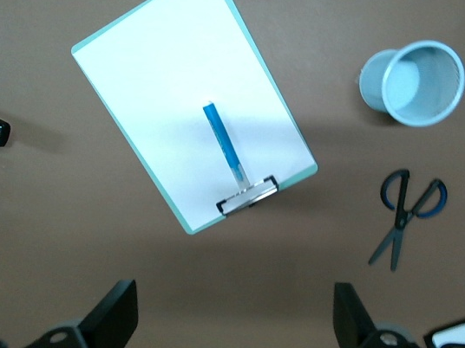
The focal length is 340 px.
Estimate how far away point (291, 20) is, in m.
0.44
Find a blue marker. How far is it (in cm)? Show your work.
Position in the image: (212, 116)
Edge pixels: (208, 105), (245, 188)
Apparent size = √((245 − 208)² + (188 − 105)²) = 91 px
Actual size ≈ 13.0 cm
Depth = focal length × actual size ÷ apparent size = 340 × 13.0 ÷ 91 = 48.6 cm
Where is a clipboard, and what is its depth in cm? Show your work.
Position in the image: (182, 51)
Edge pixels: (132, 147), (266, 64)
Apparent size = √((266 − 132)² + (147 − 64)²) = 158 px
Actual size ≈ 22.1 cm
Depth = focal length × actual size ÷ apparent size = 340 × 22.1 ÷ 158 = 47.6 cm
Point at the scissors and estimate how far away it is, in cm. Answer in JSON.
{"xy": [403, 215], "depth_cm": 50.1}
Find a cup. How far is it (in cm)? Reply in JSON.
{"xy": [413, 83], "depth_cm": 44.3}
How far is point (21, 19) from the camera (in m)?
0.44
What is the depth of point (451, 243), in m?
0.52
